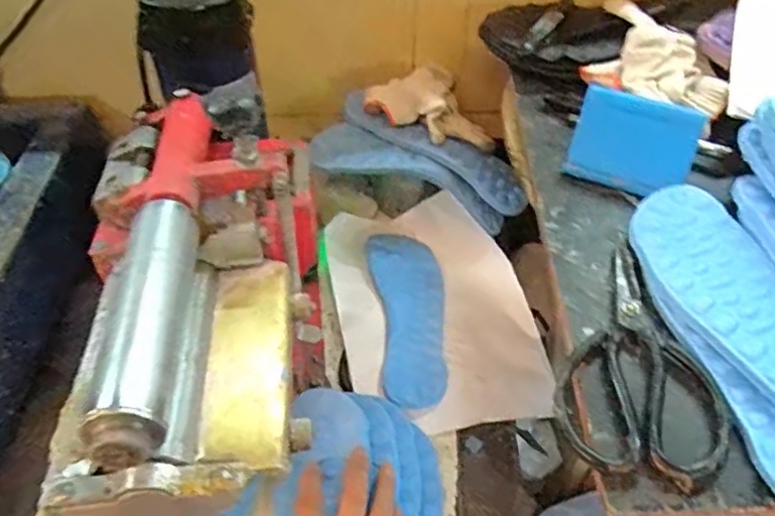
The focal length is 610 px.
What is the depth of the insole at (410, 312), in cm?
64.6
